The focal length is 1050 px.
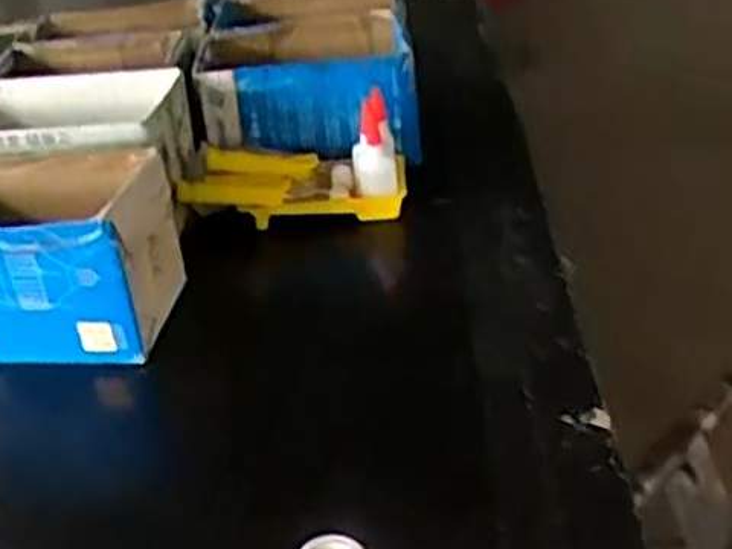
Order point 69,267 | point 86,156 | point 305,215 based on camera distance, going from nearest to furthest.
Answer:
point 69,267 → point 86,156 → point 305,215

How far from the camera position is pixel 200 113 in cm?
139.0

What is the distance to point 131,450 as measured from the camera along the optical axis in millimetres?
997

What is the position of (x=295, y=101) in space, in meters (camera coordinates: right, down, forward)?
(-0.093, -0.228, 1.384)

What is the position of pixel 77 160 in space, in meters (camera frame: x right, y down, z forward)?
(-0.319, -0.125, 1.149)

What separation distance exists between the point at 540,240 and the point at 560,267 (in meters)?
0.058

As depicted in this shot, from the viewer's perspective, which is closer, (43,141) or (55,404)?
(55,404)

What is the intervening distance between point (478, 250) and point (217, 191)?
338 millimetres

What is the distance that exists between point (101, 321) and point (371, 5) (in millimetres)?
768

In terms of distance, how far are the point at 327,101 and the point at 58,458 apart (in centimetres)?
59.8

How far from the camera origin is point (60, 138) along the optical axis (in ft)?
3.902

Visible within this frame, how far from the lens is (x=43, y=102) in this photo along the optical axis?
136.0 centimetres

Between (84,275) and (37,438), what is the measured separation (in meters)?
0.183

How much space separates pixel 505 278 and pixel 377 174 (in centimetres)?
22.8

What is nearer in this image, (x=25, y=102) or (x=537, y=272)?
(x=537, y=272)

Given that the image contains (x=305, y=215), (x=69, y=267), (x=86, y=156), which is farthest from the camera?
(x=305, y=215)

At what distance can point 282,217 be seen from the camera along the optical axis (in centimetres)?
129.9

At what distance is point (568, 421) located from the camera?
0.920 metres

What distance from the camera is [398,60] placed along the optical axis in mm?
1363

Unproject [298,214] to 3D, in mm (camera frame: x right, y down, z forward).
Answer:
(-84, -75, 1300)

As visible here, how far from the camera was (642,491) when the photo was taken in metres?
1.020

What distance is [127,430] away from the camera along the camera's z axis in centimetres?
101.5
